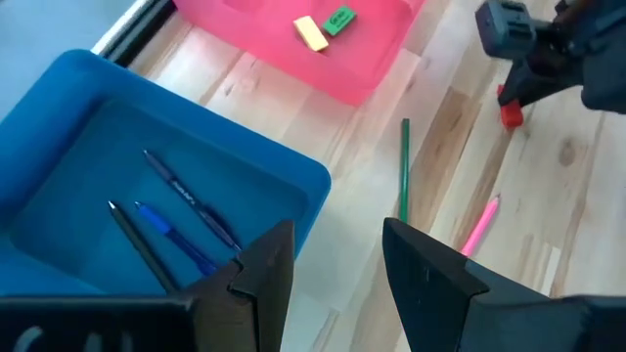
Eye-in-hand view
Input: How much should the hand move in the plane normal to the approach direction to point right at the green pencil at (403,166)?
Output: Move the gripper 0.082 m right and 0.047 m down.
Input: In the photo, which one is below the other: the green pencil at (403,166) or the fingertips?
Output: The fingertips appear below the green pencil at (403,166) in the photo.
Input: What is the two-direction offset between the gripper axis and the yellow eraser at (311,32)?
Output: You'd move 0.015 m left and 0.090 m up.
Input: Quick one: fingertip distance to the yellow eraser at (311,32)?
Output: Distance is 0.317 m.
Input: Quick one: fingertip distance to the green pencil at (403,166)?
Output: Distance is 0.243 m.
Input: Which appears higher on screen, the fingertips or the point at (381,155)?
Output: In the frame, the point at (381,155) appears higher than the fingertips.
